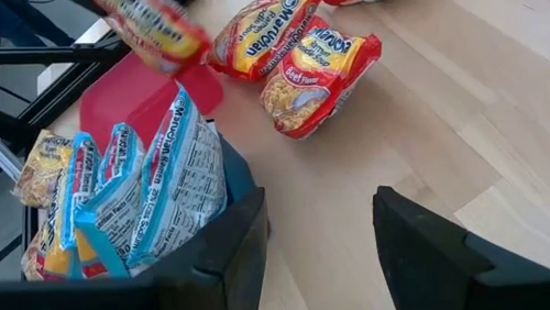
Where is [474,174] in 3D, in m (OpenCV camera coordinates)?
(0.158, 0.015, 0.274)

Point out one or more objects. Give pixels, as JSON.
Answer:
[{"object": "red Maruchan packet", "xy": [144, 11]}]

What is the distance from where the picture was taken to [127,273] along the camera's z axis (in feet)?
0.823

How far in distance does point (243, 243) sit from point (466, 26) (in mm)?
347

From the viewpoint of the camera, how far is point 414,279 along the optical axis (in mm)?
79

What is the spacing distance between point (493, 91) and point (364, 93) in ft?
0.378

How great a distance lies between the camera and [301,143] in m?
0.372

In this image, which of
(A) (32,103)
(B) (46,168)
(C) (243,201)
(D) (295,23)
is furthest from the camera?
(A) (32,103)

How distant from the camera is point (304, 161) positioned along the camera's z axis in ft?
1.185

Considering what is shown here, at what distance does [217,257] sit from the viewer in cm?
6.6

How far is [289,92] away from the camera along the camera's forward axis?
0.341 metres

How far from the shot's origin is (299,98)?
1.046ft

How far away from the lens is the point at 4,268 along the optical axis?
6.921 feet

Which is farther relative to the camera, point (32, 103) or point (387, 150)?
point (32, 103)

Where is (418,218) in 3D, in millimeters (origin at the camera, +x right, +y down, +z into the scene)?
(33, 15, 82)

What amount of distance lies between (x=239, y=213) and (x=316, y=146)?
0.919ft

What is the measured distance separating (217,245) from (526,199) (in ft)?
0.870

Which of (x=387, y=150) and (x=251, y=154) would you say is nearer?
(x=387, y=150)
